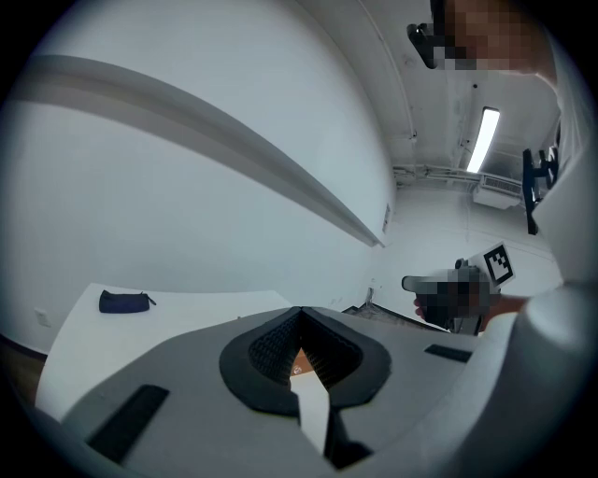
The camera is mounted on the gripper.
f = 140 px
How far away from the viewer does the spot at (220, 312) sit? Approx. 42.2 cm
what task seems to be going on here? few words Someone using hand-held grippers at a table, exact task unclear
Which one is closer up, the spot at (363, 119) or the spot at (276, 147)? The spot at (276, 147)
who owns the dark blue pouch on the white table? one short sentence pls Can't tell who owns it from the photo.
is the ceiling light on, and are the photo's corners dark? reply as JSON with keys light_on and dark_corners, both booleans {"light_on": true, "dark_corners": true}
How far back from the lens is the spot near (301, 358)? Approx. 25.7 cm
